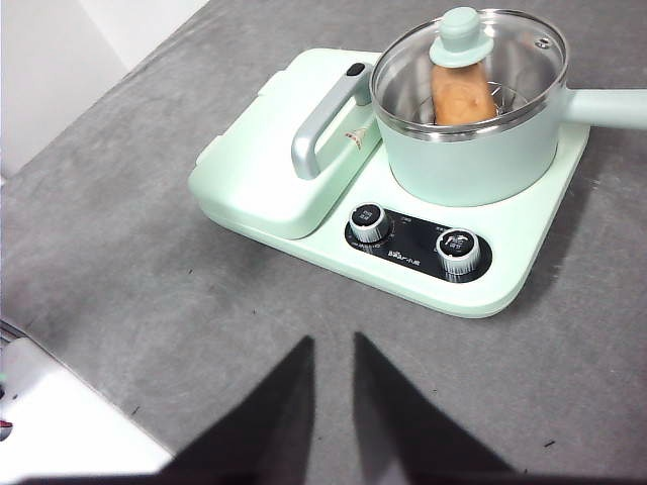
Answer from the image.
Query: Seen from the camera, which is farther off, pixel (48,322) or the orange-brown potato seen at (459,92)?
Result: pixel (48,322)
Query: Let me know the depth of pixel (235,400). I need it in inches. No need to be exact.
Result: 17 inches
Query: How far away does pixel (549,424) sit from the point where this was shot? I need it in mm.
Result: 336 millimetres
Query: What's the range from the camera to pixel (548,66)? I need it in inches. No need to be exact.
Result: 14 inches
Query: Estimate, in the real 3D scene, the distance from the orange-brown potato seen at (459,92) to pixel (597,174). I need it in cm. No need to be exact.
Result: 18 centimetres
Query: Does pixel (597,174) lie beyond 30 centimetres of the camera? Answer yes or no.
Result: yes
